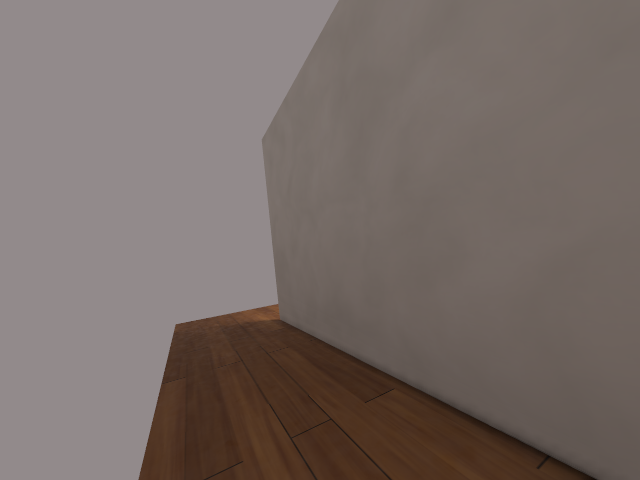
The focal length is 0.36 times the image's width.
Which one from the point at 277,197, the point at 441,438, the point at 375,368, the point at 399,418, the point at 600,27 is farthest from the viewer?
the point at 277,197

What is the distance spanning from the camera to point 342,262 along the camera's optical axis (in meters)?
1.201

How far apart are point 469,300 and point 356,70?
0.956 m

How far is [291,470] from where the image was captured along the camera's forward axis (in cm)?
58.2

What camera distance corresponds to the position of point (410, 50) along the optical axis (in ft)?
2.554

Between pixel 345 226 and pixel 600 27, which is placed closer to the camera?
pixel 600 27

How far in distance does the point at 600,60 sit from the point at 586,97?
5.8cm

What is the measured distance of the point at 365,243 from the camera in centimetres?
103.8

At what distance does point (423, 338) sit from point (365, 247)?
0.398 m

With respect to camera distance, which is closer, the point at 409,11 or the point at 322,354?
the point at 409,11

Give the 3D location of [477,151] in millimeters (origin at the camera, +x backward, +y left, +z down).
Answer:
(-624, -396, -223)

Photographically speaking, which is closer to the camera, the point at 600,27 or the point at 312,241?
the point at 600,27

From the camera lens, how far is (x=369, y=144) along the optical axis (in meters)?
0.975

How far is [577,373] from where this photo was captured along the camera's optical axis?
19.24 inches

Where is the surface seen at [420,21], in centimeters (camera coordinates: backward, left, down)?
(-74.1, -30.0, -65.2)

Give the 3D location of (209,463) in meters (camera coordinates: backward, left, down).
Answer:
(-0.632, 0.281, 0.569)

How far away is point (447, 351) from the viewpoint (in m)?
0.736

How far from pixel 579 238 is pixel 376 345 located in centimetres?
74.7

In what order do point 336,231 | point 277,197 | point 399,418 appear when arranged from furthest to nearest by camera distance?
point 277,197, point 336,231, point 399,418

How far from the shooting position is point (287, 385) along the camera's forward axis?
98.2cm

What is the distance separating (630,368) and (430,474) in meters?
0.423

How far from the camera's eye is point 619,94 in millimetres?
419

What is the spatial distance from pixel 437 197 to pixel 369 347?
685 millimetres
